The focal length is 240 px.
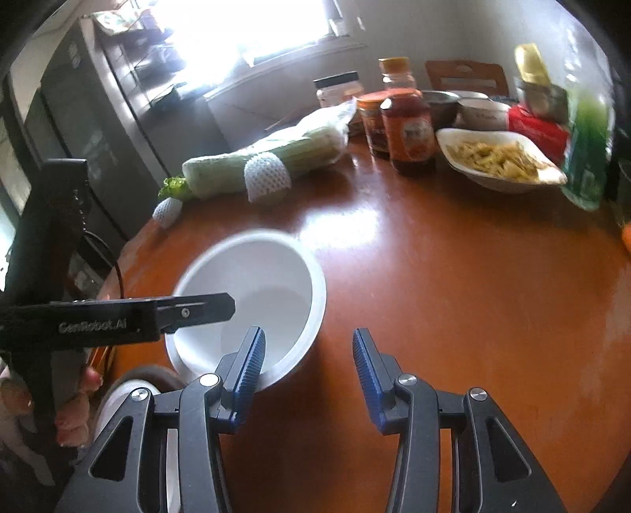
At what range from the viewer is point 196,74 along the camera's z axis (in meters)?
0.907

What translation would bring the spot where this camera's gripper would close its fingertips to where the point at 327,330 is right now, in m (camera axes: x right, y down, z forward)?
(0.010, 0.007, 0.043)

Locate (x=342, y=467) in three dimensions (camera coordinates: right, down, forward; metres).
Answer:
(0.018, 0.113, 0.104)

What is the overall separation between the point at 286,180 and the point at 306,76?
1.114 meters

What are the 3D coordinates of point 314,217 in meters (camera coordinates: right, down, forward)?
(0.004, -0.060, 0.273)

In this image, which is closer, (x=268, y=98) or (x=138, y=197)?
(x=138, y=197)

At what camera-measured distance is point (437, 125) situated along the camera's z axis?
347 mm

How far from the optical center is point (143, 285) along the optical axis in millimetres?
307

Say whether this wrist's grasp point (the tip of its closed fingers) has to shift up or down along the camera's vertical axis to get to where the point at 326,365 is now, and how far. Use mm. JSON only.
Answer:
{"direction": "down", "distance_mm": 27}

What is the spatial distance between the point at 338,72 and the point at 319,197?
3.704 ft

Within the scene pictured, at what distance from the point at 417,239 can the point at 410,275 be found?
0.042 m

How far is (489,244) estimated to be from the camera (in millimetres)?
170

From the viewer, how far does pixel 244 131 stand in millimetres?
1204

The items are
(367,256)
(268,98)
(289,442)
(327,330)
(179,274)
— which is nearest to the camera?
(289,442)

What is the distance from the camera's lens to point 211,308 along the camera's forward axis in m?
0.138

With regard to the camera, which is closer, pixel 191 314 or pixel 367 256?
pixel 191 314

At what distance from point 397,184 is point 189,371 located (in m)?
0.280

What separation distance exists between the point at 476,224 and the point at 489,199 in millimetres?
53

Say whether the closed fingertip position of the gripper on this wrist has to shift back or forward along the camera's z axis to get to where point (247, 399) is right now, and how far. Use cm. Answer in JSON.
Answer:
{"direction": "back", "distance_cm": 5.0}

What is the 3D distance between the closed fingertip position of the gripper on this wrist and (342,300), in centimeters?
6.2

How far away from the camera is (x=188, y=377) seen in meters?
0.110

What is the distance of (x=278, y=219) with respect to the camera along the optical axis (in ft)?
0.969

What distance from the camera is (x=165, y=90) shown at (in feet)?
2.271

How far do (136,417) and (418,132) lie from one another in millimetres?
324

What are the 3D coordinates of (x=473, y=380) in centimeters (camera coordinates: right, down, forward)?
(9.8, 6.7, 11.2)

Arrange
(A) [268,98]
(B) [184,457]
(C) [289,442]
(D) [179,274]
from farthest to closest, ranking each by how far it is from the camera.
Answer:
1. (A) [268,98]
2. (D) [179,274]
3. (C) [289,442]
4. (B) [184,457]
